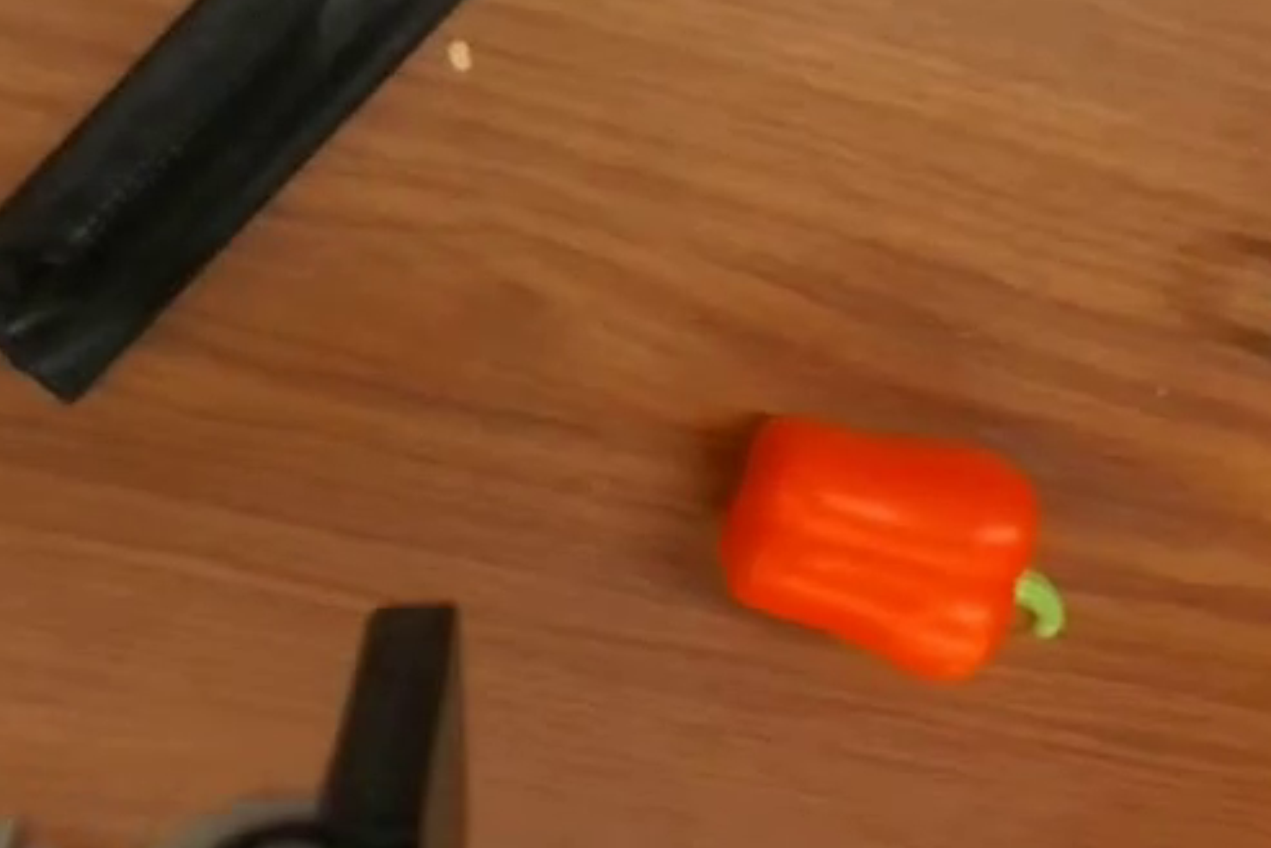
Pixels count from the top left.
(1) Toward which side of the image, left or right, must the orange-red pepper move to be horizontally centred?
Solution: left
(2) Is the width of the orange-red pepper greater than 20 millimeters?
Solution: yes
